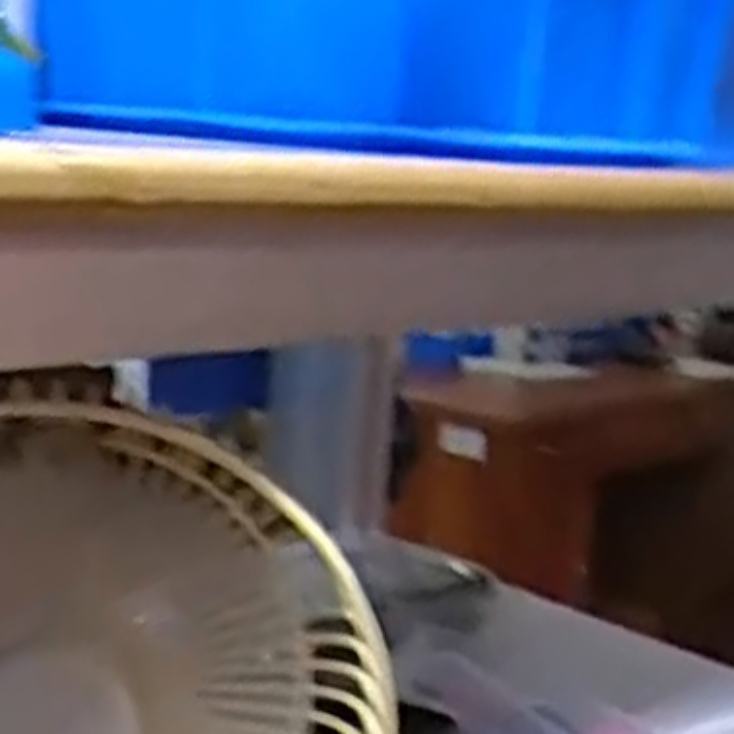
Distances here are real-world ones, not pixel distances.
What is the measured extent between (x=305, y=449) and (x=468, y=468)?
174.2 cm

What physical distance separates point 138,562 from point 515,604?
15.12 inches

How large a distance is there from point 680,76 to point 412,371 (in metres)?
2.53

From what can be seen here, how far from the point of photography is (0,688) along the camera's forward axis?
385mm

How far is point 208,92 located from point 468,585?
36.3 cm

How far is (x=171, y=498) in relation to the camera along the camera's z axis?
41.8 cm

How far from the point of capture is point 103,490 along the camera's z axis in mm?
416

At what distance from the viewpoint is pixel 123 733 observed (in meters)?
0.39

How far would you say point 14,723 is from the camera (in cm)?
38.7

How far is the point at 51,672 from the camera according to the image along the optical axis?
386 mm

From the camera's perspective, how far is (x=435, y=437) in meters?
2.54

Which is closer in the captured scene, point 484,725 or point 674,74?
point 674,74

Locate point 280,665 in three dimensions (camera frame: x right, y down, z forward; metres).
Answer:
(-0.027, 0.094, 0.439)

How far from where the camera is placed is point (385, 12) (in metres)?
0.45

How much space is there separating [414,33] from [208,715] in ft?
0.73

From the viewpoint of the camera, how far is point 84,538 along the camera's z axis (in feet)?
1.37

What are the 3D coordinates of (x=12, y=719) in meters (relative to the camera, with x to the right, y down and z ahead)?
(-0.100, 0.099, 0.386)

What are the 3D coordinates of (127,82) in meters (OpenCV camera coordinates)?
(-0.092, -0.109, 0.536)

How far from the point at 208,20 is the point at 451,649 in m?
0.31
